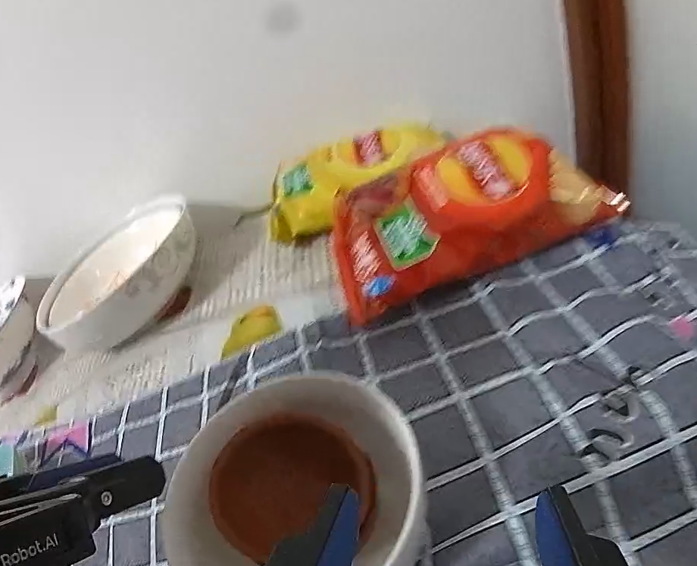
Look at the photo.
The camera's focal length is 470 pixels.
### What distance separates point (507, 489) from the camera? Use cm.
16.2

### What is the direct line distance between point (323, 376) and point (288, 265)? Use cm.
18.6

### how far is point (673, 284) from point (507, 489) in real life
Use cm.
15.9

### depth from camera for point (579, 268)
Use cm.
25.7

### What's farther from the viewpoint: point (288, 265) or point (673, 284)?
point (288, 265)

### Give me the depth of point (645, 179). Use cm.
39.3

